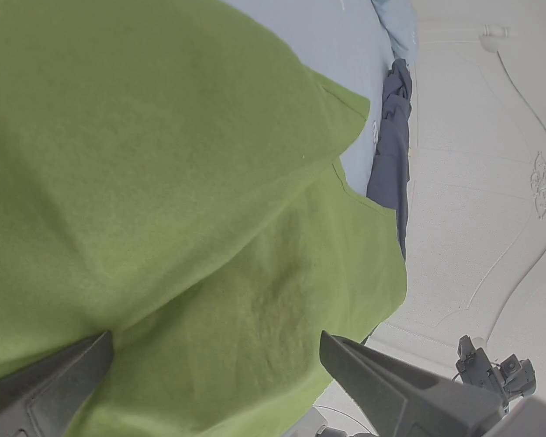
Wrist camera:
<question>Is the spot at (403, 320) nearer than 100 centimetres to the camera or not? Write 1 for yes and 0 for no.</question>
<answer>1</answer>
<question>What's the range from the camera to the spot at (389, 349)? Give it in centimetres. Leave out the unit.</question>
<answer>75.4</answer>
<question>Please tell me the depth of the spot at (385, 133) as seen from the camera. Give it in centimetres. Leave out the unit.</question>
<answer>38.4</answer>
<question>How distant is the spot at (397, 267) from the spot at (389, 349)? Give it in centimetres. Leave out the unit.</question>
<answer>68.6</answer>
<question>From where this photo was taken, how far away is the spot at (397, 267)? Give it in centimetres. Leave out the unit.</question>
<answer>28.7</answer>
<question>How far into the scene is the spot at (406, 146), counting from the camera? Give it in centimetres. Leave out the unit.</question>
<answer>37.9</answer>
